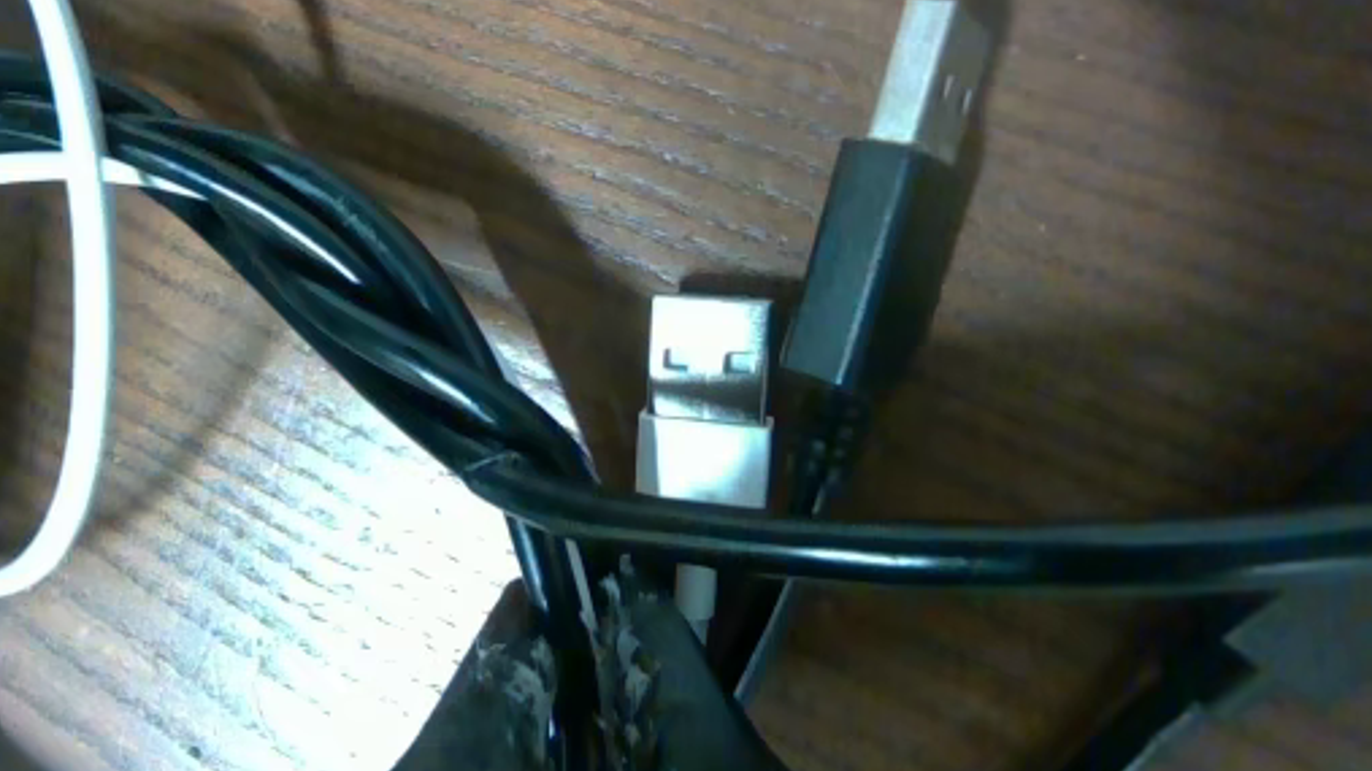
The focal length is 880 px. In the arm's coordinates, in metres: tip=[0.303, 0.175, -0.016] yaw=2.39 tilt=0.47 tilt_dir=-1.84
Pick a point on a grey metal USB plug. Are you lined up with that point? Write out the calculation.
Grey metal USB plug: at (704, 447)
Going straight down, the gripper lands at: (583, 675)
Error right in the picture ≈ 0.014 m
Error up in the picture ≈ 0.026 m
Picture right, in the arm's axes = (cos(yaw), sin(yaw)) = (cos(2.39), sin(2.39)) = (-0.731, 0.683)
Picture up, in the arm's axes = (-sin(yaw), cos(yaw)) = (-0.683, -0.731)
Move = error right * picture right + error up * picture up = 0.014 * (-0.731, 0.683) + 0.026 * (-0.683, -0.731) = (-0.028, -0.009) m
New position = tip + move = (0.303, 0.175) + (-0.028, -0.009) = (0.275, 0.166) m
Length of the move = sqrt((-0.028)^2 + (-0.009)^2) = 0.029 m
Lined up (within 0.02 m)? 0.029 >= 0.02, so no
